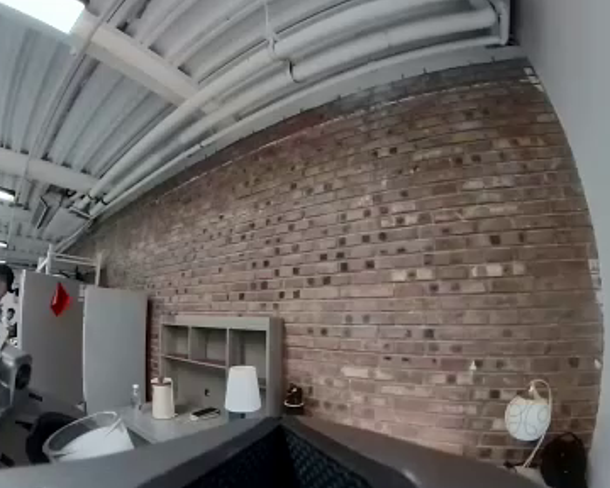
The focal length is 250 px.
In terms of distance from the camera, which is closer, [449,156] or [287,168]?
[449,156]

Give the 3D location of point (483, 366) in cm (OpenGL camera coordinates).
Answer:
(67.4, -42.0, -78.1)

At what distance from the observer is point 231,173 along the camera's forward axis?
5.472ft

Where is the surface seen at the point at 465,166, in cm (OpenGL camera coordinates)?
(66.7, 34.0, -100.6)

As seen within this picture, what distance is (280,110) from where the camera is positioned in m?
1.495

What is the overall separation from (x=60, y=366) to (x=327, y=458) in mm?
1907

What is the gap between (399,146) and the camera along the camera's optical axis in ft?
3.833

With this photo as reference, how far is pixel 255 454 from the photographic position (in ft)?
0.234

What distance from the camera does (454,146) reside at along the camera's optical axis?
41.19 inches

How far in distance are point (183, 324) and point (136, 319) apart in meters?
0.625

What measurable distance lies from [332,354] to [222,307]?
724 millimetres

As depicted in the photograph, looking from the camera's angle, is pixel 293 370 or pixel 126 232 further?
pixel 126 232

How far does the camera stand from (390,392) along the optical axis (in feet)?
2.965

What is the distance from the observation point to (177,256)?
1753 millimetres

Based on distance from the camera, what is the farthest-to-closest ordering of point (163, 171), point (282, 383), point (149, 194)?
1. point (149, 194)
2. point (163, 171)
3. point (282, 383)

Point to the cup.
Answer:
(87, 436)

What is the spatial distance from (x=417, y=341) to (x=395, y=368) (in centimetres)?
14.1

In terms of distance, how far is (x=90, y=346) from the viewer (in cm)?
126.6
